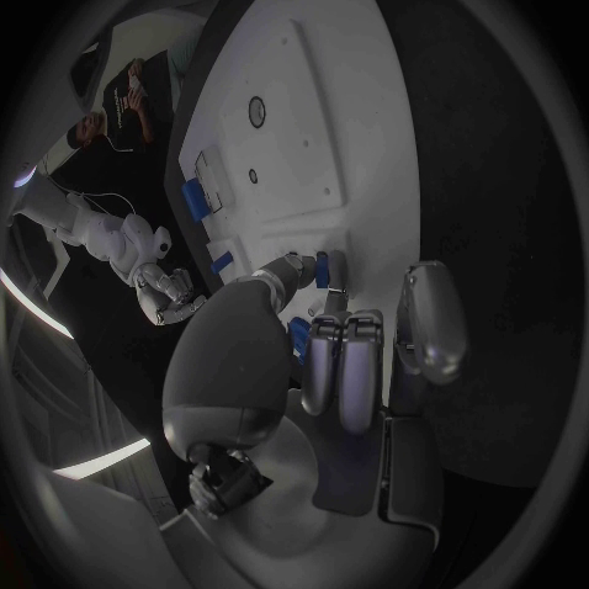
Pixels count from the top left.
1. ok so pixel [376, 122] and pixel [155, 254], which one is further away from the camera in this shot
Comparing pixel [376, 122] with pixel [155, 254], the object at greater depth is pixel [155, 254].
2. How far does pixel [223, 133] lie from the point of view of this shot?
Pixel [223, 133] appears at a camera distance of 0.152 m.
3. Now find how far pixel [376, 122] is from pixel [291, 224].
The estimated distance from pixel [376, 122] to pixel [291, 224] is 0.106 m.
4. what is distance of pixel [361, 126] to the camera
The distance between the camera and pixel [361, 126] comes out to 0.076 m.
5. Estimate the camera's range to pixel [291, 224].
As far as I can tell, pixel [291, 224] is 0.159 m from the camera.
6. Range to pixel [271, 122]?
From the viewpoint of this photo, pixel [271, 122] is 0.103 m away.
